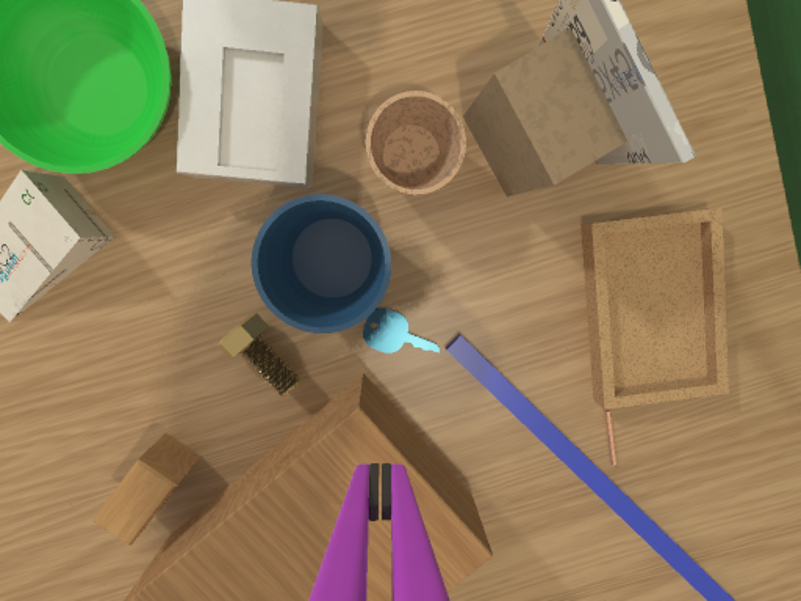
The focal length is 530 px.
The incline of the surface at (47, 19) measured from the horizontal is 49°.
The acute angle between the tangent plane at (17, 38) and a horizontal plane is 55°.
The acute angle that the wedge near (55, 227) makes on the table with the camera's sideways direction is 38°.
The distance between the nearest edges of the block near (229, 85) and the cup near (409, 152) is 1.2 inches.
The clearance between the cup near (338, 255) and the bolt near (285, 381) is 0.9 inches.
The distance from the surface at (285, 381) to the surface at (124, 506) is 4.0 inches.
